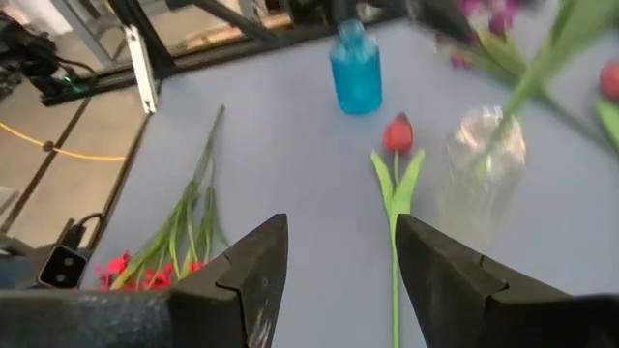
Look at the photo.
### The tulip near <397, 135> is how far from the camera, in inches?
13.9 in

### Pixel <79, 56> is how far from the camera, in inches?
114.9 in

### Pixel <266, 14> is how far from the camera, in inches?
27.6 in

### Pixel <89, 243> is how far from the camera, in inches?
15.0 in

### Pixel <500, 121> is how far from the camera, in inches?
7.9 in

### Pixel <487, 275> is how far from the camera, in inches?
2.5 in

